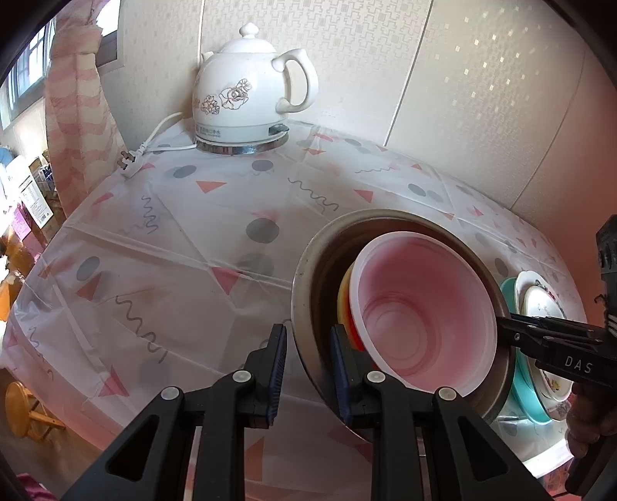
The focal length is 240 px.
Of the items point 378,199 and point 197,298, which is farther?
point 378,199

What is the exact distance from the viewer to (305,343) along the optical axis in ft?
0.36

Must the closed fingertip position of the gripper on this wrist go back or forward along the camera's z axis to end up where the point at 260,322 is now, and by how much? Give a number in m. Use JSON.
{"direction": "forward", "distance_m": 0.031}

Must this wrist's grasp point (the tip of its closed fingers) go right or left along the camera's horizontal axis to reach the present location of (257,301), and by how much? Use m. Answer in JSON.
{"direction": "left", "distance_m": 0.036}

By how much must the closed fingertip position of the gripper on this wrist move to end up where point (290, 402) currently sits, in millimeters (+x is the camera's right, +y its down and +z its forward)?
(-10, 49, 2)

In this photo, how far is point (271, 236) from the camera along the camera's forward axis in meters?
0.21

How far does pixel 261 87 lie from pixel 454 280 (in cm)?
30.1

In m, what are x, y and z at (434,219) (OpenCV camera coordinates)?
(0.169, -0.066, 0.279)

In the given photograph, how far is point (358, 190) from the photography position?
0.28 meters

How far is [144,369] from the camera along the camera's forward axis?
12.3cm

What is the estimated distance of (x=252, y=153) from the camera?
0.30m

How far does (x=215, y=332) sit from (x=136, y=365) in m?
0.07

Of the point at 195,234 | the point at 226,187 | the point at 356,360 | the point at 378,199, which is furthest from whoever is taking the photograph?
the point at 378,199

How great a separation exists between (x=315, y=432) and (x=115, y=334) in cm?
15.9

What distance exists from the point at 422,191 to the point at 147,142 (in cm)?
41.4

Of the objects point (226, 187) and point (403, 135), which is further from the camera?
point (403, 135)

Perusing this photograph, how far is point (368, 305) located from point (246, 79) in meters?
0.29

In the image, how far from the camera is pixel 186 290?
16.5 cm

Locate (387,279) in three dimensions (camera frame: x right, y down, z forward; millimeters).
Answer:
(60, 8, 168)

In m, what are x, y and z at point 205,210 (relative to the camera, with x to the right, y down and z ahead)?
(-0.102, -0.060, 0.219)

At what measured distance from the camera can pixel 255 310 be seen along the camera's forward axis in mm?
166

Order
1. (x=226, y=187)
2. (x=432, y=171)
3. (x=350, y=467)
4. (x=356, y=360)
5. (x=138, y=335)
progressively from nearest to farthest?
(x=356, y=360)
(x=350, y=467)
(x=138, y=335)
(x=226, y=187)
(x=432, y=171)

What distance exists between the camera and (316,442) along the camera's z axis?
11.9cm

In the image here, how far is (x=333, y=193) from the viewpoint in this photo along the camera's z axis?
0.27 metres

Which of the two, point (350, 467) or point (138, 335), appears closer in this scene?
point (350, 467)

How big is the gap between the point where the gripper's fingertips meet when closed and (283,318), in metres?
0.04

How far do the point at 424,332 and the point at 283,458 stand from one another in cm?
13.6
